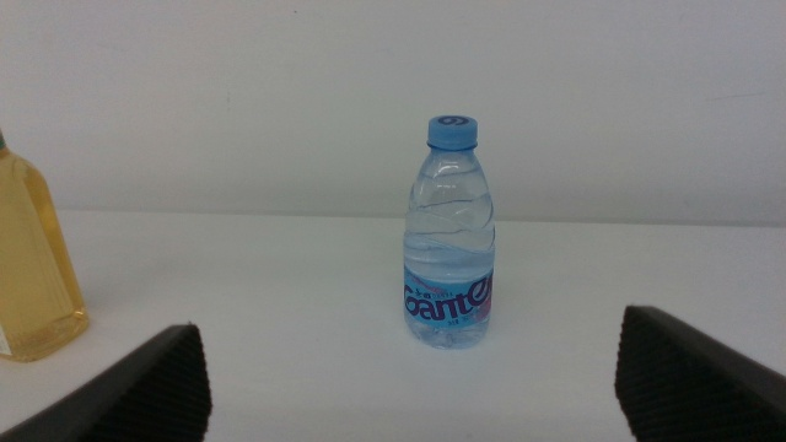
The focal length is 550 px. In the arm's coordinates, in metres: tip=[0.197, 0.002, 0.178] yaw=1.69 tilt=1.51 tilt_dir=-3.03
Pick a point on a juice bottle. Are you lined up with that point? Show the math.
Juice bottle: at (30, 265)
Spot straight below the gripper: below the image
Gap right in the image ~ -0.250 m
Gap up in the image ~ 0.236 m
Image right, in the arm's axes = (cos(yaw), sin(yaw)) = (cos(1.69), sin(1.69)) = (-0.119, 0.993)
Image up, in the arm's axes = (-sin(yaw), cos(yaw)) = (-0.993, -0.119)
Move = gap right * image right + gap up * image up = -0.250 * (-0.119, 0.993) + 0.236 * (-0.993, -0.119) = (-0.205, -0.276) m
New position = tip + move = (0.197, 0.002) + (-0.205, -0.276) = (-0.008, -0.274) m
Length of the move = sqrt((-0.205)**2 + (-0.276)**2) = 0.344 m
Lined up (within 0.02 m)? 0.344 >= 0.02, so no
